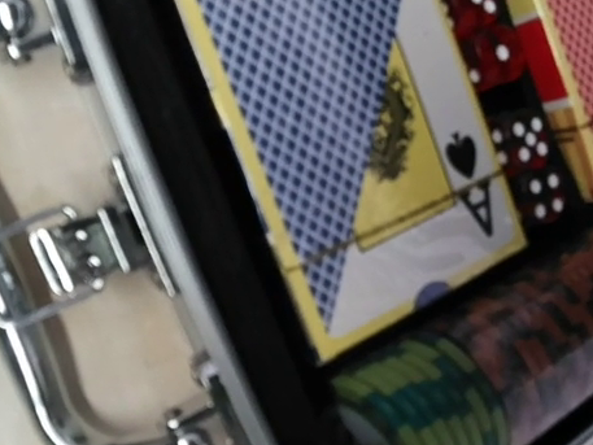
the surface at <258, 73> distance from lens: 5.5 inches
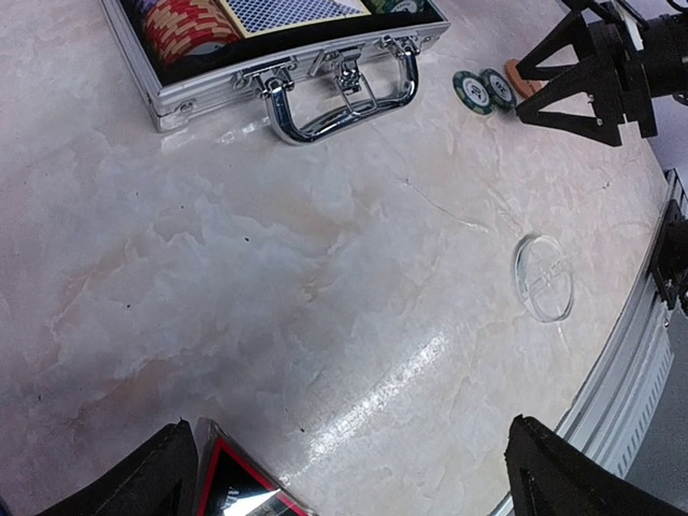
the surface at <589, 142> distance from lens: 13.1 inches
